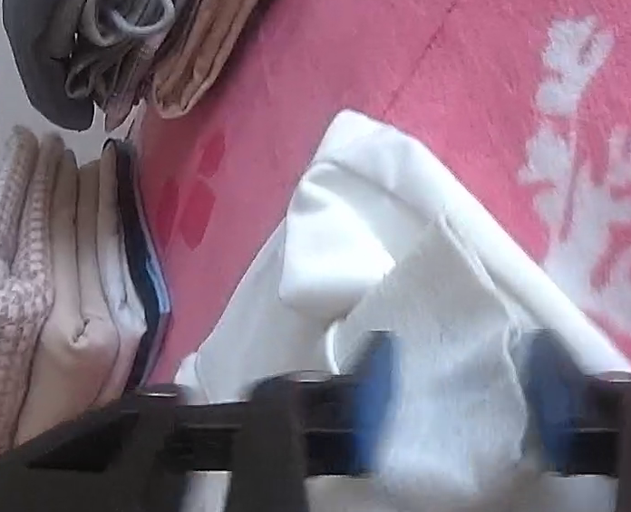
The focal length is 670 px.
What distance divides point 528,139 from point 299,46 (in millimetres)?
186

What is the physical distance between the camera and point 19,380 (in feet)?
1.367

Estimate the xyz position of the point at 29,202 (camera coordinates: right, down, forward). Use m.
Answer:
(-0.216, -0.034, 0.474)

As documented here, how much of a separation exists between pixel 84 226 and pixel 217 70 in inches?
6.74

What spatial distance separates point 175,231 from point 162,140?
4.09 inches

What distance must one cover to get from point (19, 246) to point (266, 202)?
0.213m

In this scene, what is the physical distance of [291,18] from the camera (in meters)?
0.361

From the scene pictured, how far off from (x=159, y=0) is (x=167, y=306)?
0.189 metres

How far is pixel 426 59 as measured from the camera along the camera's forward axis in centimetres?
23.6

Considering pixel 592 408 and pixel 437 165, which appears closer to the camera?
pixel 592 408

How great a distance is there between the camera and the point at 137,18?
1.146 ft

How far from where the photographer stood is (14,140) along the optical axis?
50.6 centimetres

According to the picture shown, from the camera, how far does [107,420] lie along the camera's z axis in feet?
0.287

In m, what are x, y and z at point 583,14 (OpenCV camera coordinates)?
(0.075, -0.069, 0.173)

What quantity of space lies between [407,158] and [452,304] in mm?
52

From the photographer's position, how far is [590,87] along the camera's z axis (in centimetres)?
16.5

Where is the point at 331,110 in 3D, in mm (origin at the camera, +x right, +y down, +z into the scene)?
(6, -63, 291)

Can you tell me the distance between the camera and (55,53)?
34.8 cm

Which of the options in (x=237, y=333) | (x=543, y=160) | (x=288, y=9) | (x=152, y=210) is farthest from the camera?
(x=152, y=210)

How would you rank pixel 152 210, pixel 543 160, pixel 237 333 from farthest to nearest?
1. pixel 152 210
2. pixel 237 333
3. pixel 543 160

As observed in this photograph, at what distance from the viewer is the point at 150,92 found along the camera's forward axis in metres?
0.397

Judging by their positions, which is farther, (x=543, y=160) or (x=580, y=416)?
(x=543, y=160)

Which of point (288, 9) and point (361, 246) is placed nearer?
point (361, 246)
